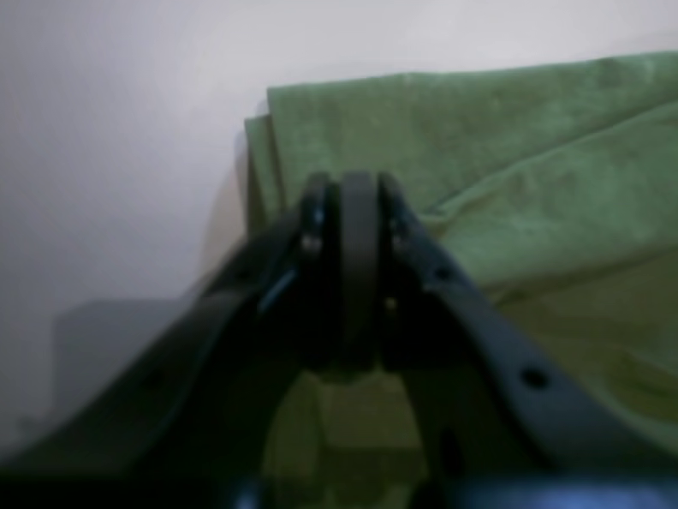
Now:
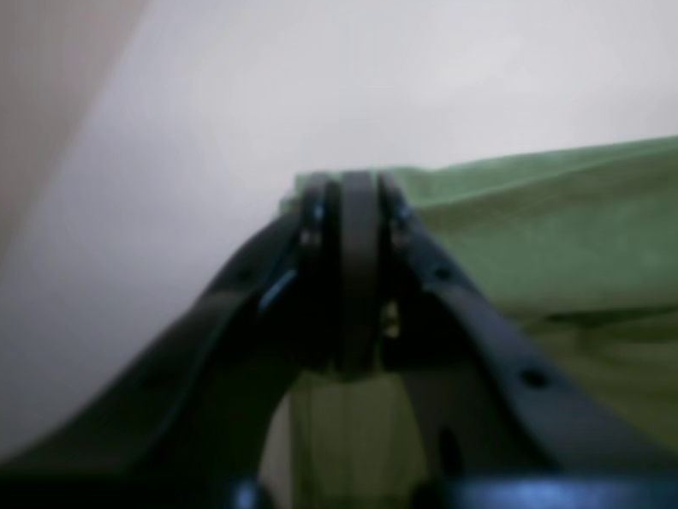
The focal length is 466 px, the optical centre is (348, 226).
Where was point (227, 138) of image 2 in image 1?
[193, 59]
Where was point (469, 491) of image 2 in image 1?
on the gripper
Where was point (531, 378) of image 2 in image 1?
on the gripper
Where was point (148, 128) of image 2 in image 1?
[83, 37]
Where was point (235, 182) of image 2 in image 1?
[203, 121]
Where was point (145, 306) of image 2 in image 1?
[79, 278]
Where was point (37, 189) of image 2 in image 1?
out of view
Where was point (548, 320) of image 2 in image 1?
[606, 330]
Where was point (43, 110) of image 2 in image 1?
out of view
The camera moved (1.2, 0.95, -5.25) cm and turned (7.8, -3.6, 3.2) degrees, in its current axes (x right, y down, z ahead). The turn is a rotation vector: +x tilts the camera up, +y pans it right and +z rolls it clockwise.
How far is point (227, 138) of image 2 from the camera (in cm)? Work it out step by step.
In image 1: (193, 59)
Lens distortion: small
Without the rotation = (193, 59) rotated by (-7.8, 3.6, -3.2) degrees = (223, 138)
Parallax in x = 223 - 227 = -4 px, too small to triangulate
Depth: about 23.3 cm
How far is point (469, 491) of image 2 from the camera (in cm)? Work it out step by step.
In image 1: it moves with the camera, so can't triangulate
Depth: about 3.8 cm
